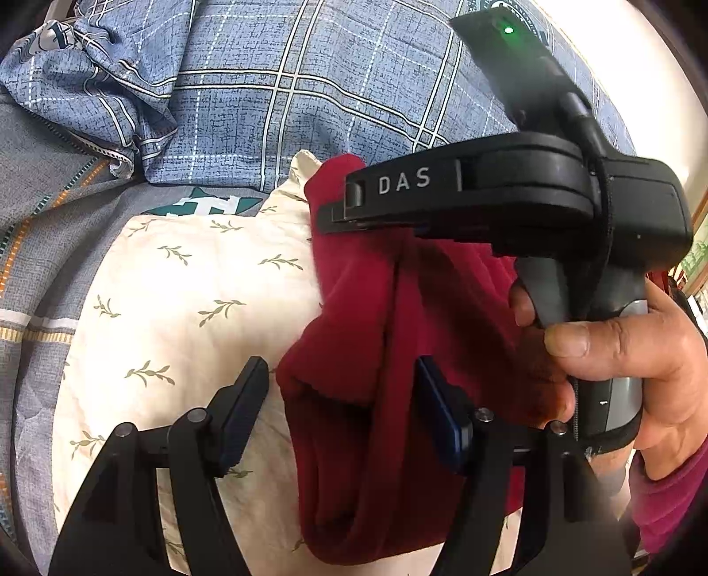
Prompt: I'd like to know how much farther pixel (281, 328) is than pixel (209, 425) from where the camera is.
1) 2.0cm
2) 4.4cm
3) 3.0cm
4) 6.6cm
Response: 4

Prompt: Not the pixel distance, the real one: how far is pixel (281, 328) from pixel (249, 492)?
1) 4.0cm
2) 16.0cm
3) 8.0cm
Response: 3

Prompt: Straight-line distance, the cream leaf-print pillow seen at (177, 301) to pixel (342, 66)?
1) 23.3cm
2) 86.4cm
3) 44.8cm
4) 166.5cm
Response: 1

